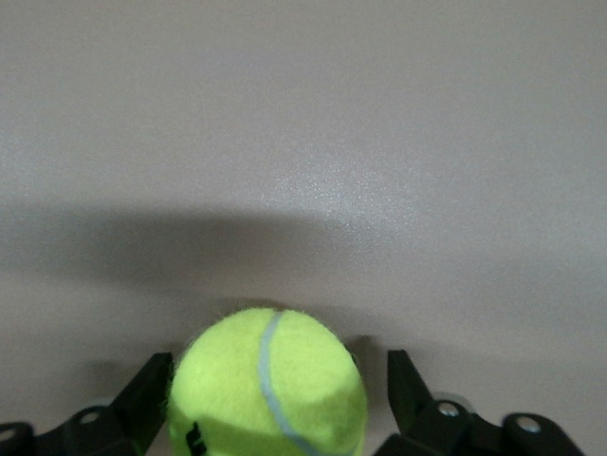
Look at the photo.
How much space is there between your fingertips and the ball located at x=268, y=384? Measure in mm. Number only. 61
